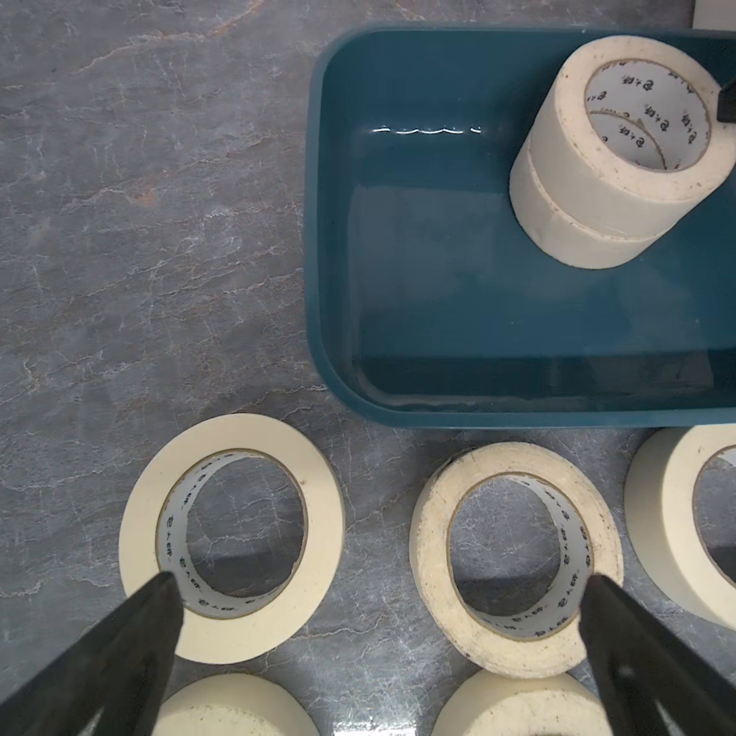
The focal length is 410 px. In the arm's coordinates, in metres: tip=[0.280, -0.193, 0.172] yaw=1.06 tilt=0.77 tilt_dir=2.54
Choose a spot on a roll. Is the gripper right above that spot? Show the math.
Roll: at (232, 630)
Where the gripper would land: (354, 534)
Gap right in the image ≈ -0.062 m
Gap up in the image ≈ -0.038 m
Image right, in the arm's axes = (cos(yaw), sin(yaw)) = (cos(1.06), sin(1.06)) = (0.489, 0.872)
Image up, in the arm's axes = (-sin(yaw), cos(yaw)) = (-0.872, 0.489)
Move = gap right × image right + gap up × image up = -0.062 × (0.489, 0.872) + (-0.038) × (-0.872, 0.489) = (0.003, -0.073) m
Target = tip + move = (0.280, -0.193) + (0.003, -0.073) = (0.283, -0.266) m
Length of the move = √(0.003² + (-0.073)²) = 0.073 m
Lined up (within 0.02 m)? 0.073 ≥ 0.02, so no
